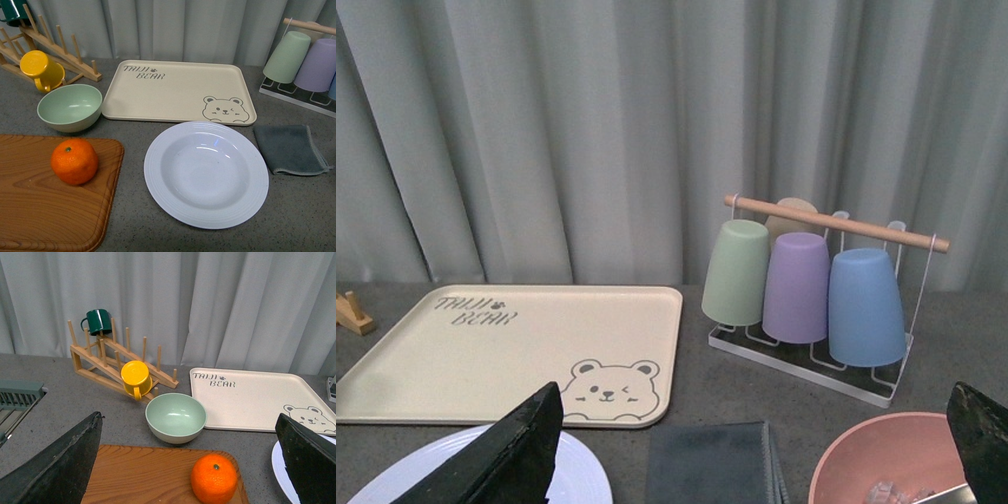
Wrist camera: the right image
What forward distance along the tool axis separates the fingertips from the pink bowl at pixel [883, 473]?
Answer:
179mm
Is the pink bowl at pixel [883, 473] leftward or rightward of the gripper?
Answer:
Right
